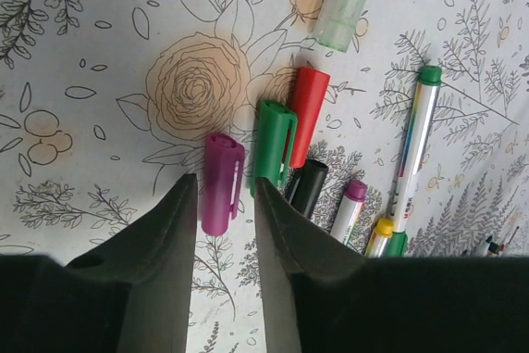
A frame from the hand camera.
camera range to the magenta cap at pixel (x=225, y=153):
14 centimetres
